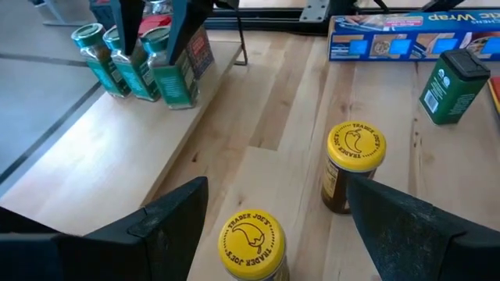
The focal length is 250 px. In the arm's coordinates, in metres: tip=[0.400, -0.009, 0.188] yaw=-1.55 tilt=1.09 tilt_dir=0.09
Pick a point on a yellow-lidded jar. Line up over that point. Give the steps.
Yellow-lidded jar: at (254, 242)
Where the gripper would land: (284, 254)
Error right in the picture ~ -0.020 m
Error up in the picture ~ 0.007 m
Picture right, in the arm's axes = (cos(yaw), sin(yaw)) = (cos(-1.55), sin(-1.55)) = (0.021, -1.000)
Picture up, in the arm's axes = (-sin(yaw), cos(yaw)) = (1.000, 0.021)
Move = error right * picture right + error up * picture up = -0.020 * (0.021, -1.000) + 0.007 * (1.000, 0.021) = (0.007, 0.020) m
Target = tip + move = (0.400, -0.009) + (0.007, 0.020) = (0.407, 0.011) m
Length of the move = sqrt(0.007**2 + 0.020**2) = 0.021 m
Lined up already (within 0.02 m)? 0.021 >= 0.02, so no
